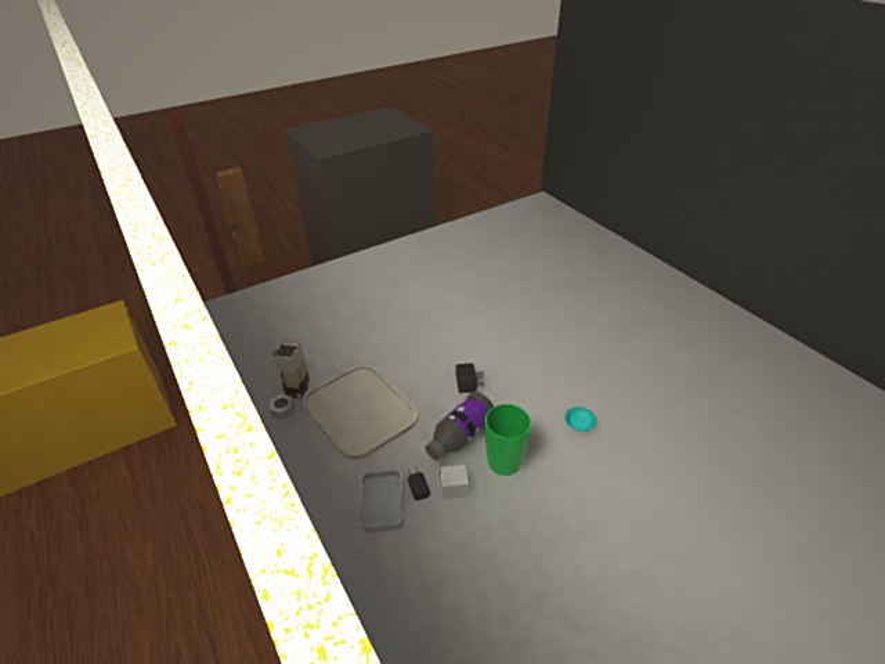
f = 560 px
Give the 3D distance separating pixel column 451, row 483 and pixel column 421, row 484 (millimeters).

49 millimeters.

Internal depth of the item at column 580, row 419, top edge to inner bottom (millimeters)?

9 millimeters.

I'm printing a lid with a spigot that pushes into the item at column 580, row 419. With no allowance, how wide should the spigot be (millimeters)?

47 millimeters.

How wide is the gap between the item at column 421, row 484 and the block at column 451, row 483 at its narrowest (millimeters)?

18 millimeters.

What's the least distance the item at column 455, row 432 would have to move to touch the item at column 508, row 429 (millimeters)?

28 millimeters.

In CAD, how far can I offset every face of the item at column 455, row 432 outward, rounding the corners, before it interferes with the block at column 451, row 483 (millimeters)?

22 millimeters.

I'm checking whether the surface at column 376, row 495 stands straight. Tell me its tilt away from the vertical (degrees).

90°.

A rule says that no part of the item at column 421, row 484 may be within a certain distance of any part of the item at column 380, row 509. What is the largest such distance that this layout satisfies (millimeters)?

8 millimeters.

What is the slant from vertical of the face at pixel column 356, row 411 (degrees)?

90°.

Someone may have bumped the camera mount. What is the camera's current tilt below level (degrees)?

40°.

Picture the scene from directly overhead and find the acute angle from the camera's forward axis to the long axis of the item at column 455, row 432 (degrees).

41°.

